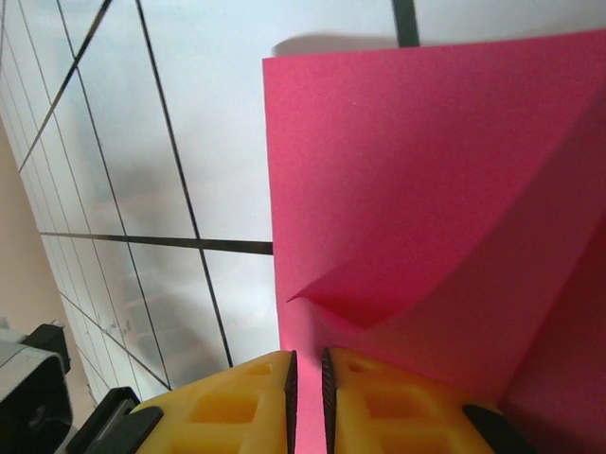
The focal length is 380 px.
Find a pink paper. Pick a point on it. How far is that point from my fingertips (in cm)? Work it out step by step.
Where the fingertips would meet: pixel (310, 368), depth ≈ 9.3 cm
Pink paper: pixel (438, 182), depth ≈ 6.1 cm
Forward = object depth - fingertip depth = 6.1 - 9.3 = -3.2 cm
Right of the fingertips ≈ 2.0 cm
Down from the fingertips ≈ -4.2 cm
Straight-line distance = √(forward² + right² + down²) = √((-3.2)² + 2.0² + (-4.2)²) = 5.6 cm
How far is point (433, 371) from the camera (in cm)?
7.1
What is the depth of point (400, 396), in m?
0.07
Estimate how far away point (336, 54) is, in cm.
7.0
